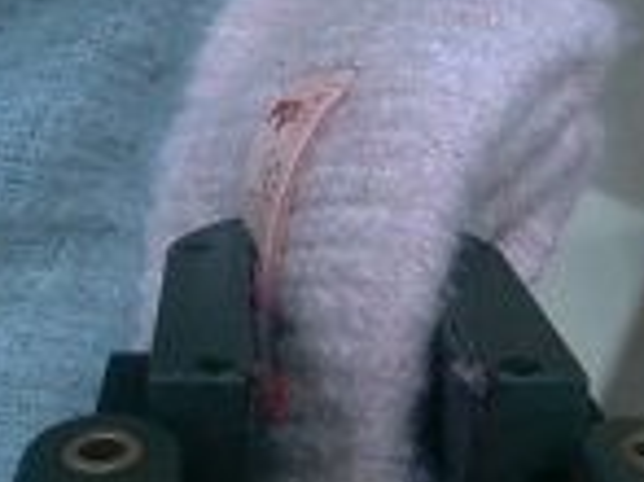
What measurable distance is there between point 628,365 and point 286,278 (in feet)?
0.341

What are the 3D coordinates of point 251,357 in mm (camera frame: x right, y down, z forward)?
(-6, 10, 77)

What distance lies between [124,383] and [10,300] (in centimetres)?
4.1

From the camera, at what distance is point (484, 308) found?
0.282 feet

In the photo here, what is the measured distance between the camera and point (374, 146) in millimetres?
91

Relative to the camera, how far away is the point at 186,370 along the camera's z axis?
0.075 m

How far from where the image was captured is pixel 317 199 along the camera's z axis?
0.091 meters

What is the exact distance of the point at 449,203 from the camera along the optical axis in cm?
9.0

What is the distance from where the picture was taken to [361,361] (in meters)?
0.087

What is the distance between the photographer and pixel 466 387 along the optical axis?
7.7 cm

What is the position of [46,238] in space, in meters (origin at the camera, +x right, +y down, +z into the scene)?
(-0.037, 0.000, 0.123)

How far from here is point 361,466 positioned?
8.5cm

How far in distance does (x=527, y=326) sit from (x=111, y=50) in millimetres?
71

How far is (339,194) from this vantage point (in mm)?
90

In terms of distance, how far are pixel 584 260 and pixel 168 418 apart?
0.125m

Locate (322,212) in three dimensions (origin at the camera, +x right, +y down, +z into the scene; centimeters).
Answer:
(0.0, -0.3, 9.1)
